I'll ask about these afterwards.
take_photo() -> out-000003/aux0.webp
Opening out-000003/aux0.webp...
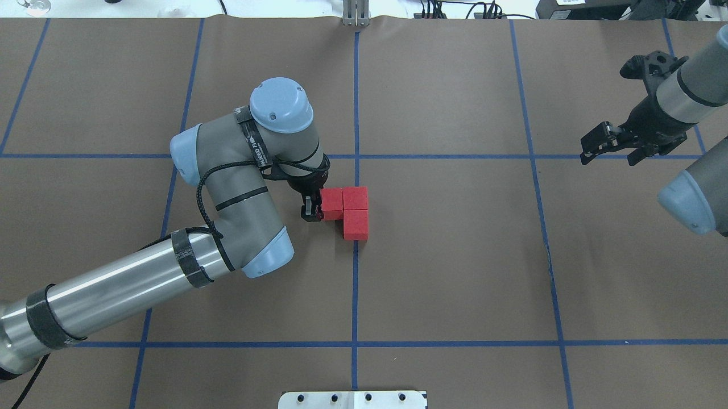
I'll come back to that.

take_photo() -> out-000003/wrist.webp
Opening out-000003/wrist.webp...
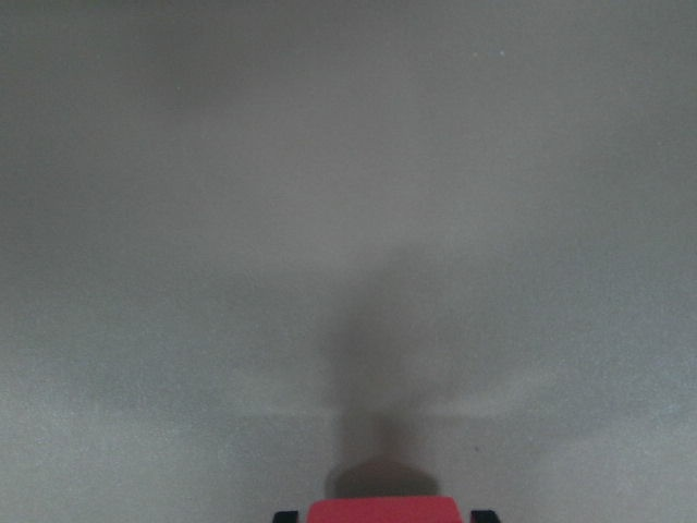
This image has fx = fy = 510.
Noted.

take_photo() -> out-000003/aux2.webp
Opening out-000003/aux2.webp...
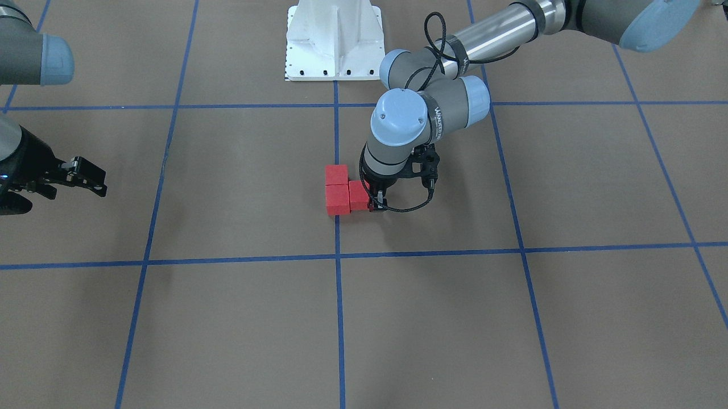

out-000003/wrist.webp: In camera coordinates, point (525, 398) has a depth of 18 centimeters.
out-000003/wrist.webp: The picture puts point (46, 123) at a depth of 18 centimeters.
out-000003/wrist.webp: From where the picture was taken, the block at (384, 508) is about 15 centimeters away.
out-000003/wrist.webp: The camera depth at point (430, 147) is 17 centimeters.
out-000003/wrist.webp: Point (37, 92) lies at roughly 18 centimeters from the camera.
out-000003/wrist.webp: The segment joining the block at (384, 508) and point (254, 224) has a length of 10 centimeters.
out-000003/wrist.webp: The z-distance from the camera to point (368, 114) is 17 centimeters.
